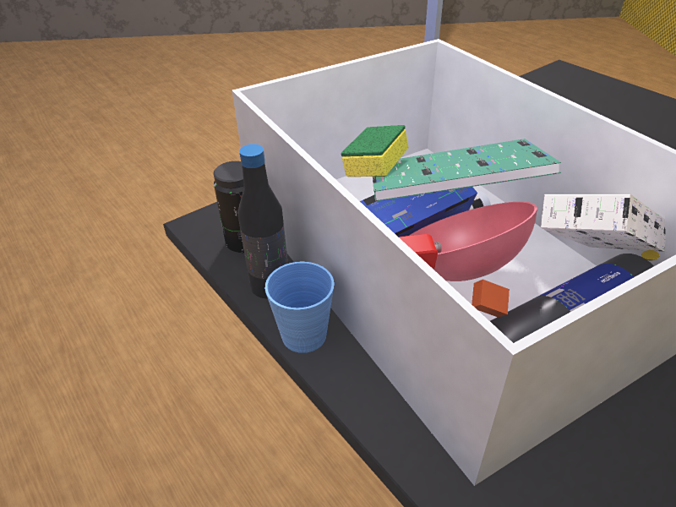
The distance from the camera to the book seen at (x=464, y=169) comes out to seventy-three centimetres.
The camera sees the sponge seen at (x=375, y=151) at a depth of seventy-five centimetres.
From the bottle seen at (x=259, y=221) to the sponge seen at (x=375, y=151) it is nineteen centimetres.
Of the box seen at (x=604, y=221) and the point at (x=327, y=258), the one with the larger depth is the point at (x=327, y=258).
The estimated distance from the book seen at (x=464, y=169) to the box seen at (x=604, y=221) is twenty centimetres.
